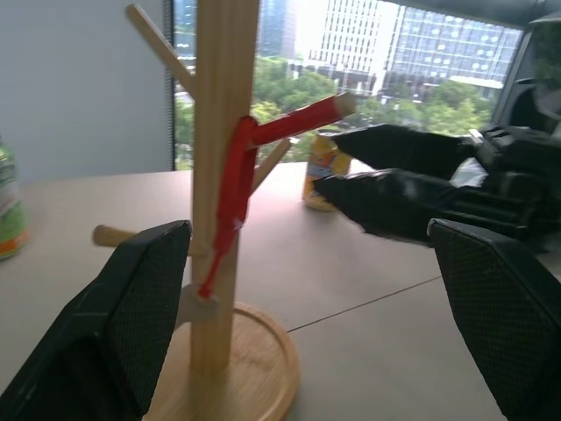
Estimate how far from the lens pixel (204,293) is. 8.3 in.
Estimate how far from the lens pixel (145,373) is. 2.8 in.
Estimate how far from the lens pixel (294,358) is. 9.9 in.
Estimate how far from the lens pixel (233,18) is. 5.4 in.
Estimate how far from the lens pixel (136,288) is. 2.6 in.
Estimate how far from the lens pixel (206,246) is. 7.7 in.
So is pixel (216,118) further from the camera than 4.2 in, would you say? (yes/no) Yes.
